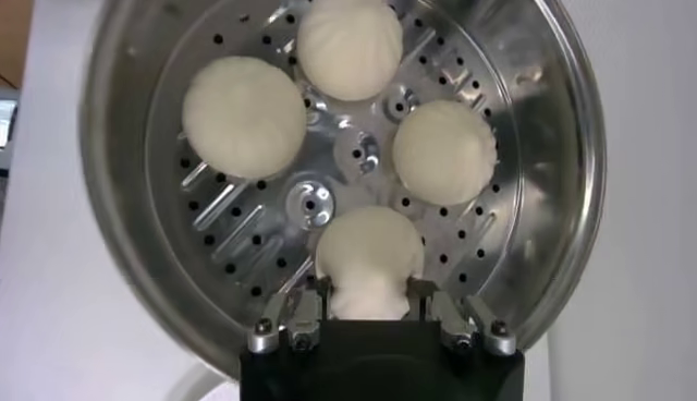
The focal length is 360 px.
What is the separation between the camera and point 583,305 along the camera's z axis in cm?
43.9

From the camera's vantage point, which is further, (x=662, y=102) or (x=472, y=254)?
(x=662, y=102)

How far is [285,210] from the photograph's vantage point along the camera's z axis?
25.6 cm

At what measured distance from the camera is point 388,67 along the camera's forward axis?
0.804ft

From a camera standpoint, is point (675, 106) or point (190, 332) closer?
point (190, 332)

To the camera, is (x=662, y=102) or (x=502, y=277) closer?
(x=502, y=277)

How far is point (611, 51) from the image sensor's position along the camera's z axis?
459mm

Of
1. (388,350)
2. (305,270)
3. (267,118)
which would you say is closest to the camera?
(388,350)

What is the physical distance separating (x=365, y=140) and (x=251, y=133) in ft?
0.306

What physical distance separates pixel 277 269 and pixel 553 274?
0.193 metres

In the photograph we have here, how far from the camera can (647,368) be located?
1.448 feet

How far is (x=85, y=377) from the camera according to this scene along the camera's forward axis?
0.339 meters

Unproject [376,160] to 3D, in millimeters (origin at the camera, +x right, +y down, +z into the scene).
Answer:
(18, -32, 276)

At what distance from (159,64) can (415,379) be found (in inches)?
8.84

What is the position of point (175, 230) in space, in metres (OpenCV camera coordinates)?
(-0.112, 0.018, 0.225)

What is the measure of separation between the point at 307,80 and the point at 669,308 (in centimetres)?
53.2

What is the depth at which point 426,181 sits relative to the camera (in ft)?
0.846

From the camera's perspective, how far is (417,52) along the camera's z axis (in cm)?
28.9

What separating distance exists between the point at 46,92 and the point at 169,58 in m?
0.240

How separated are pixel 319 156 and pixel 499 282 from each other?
0.171 metres

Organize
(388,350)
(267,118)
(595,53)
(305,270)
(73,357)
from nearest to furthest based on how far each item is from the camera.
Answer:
1. (388,350)
2. (267,118)
3. (305,270)
4. (73,357)
5. (595,53)

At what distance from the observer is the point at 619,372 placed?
43.3cm

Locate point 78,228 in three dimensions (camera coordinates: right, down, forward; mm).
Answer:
(-274, 26, 354)
